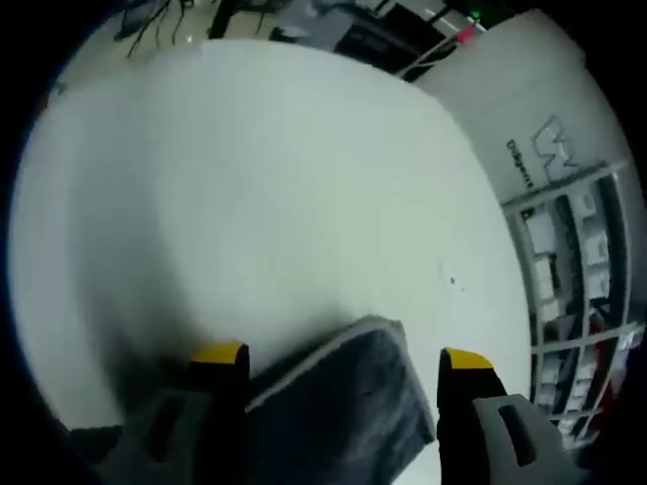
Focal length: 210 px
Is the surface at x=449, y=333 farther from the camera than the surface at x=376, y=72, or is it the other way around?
The surface at x=376, y=72.

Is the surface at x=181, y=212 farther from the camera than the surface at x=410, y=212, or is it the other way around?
The surface at x=410, y=212.

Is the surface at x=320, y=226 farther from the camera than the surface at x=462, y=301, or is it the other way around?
The surface at x=462, y=301.

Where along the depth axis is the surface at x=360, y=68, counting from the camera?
~0.33 metres.

